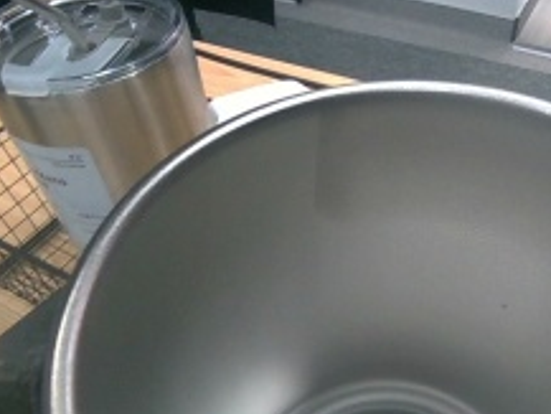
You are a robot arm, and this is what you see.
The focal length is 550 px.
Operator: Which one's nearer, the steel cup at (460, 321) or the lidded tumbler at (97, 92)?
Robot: steel cup
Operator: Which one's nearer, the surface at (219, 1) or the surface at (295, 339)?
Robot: surface at (295, 339)
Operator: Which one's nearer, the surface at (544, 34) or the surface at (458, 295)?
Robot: surface at (458, 295)
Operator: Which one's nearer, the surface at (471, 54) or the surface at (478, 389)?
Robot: surface at (478, 389)
